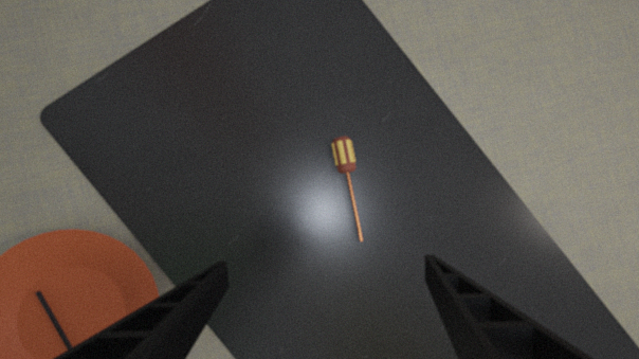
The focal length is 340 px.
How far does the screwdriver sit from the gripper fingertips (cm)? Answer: 24.1 centimeters.
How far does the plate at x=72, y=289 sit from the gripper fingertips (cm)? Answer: 34.5 centimeters.
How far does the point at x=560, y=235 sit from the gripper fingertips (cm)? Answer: 41.3 centimeters.
